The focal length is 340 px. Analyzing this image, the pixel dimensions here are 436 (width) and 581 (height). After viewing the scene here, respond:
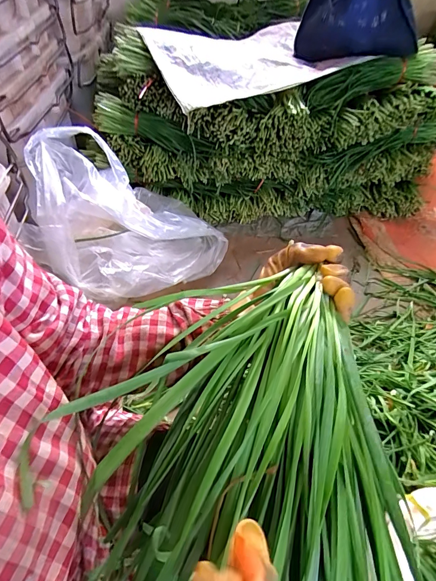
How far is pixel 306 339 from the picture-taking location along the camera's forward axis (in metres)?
0.269

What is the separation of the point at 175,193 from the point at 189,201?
47mm

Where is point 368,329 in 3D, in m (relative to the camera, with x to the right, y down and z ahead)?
(0.380, 0.099, 0.851)

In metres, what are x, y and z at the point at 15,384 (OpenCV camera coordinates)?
(-0.121, 0.056, 0.201)

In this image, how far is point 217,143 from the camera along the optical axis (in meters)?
0.941

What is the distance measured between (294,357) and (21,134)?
0.835m

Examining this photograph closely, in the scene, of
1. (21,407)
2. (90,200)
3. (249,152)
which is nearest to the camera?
(21,407)

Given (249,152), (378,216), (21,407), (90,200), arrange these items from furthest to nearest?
(378,216)
(249,152)
(90,200)
(21,407)

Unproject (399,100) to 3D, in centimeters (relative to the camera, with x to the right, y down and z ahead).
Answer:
(48.7, -50.9, 90.0)

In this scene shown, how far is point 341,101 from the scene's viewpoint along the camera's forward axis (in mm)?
971

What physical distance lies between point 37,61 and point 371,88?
90.3 centimetres

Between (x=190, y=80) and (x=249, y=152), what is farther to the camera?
(x=249, y=152)

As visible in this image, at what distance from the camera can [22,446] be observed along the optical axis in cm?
20.4

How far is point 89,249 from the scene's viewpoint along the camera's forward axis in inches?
29.85

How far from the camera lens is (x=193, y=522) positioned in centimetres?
21.3

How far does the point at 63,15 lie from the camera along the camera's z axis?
3.019ft

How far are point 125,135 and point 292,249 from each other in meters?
0.799

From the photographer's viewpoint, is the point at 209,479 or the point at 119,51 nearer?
the point at 209,479

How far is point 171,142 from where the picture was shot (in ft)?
3.118

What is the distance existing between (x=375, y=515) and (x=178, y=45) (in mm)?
1022

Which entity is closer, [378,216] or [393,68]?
[393,68]

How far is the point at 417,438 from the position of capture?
62.0 cm

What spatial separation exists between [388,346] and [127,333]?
0.695m
